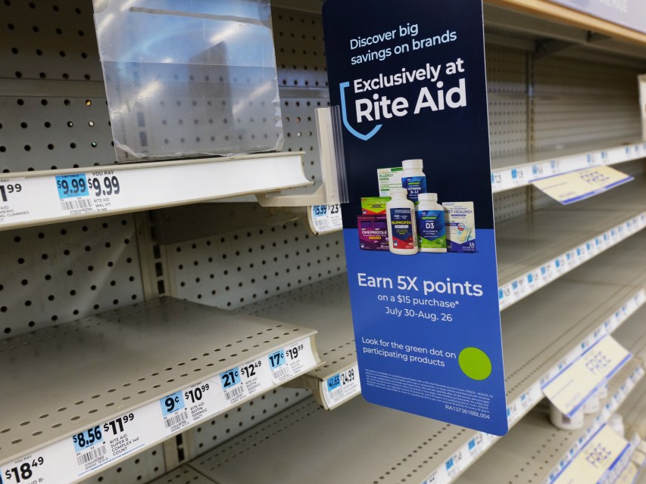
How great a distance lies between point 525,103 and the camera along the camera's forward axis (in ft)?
7.96

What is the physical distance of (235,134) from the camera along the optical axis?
1.27 meters

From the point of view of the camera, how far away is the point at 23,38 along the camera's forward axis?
0.96 metres

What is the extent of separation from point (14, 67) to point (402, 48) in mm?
740

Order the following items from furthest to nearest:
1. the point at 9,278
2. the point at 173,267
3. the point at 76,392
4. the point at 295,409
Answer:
the point at 295,409, the point at 173,267, the point at 9,278, the point at 76,392

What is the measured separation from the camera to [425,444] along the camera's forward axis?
1321 mm

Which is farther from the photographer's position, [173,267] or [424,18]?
[173,267]

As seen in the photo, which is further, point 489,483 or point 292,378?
point 489,483

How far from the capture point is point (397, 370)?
0.79m

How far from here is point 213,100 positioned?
4.16ft

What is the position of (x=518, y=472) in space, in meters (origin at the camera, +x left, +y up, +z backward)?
(-0.60, -0.71, -1.61)

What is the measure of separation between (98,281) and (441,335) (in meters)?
0.76

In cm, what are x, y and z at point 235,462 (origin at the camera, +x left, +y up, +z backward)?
(21, -53, -124)

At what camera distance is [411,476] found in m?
1.18

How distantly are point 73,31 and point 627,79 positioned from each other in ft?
12.0

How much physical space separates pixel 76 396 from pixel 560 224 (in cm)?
205

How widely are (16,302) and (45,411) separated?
1.27 ft

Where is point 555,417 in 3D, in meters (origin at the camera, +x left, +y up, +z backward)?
(-0.85, -0.64, -1.91)

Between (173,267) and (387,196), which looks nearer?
(387,196)

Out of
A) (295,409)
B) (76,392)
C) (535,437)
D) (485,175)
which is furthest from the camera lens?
(535,437)

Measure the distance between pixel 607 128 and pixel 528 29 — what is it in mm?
1682

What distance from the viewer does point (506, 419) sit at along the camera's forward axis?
696mm

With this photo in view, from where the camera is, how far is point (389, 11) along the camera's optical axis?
683 mm
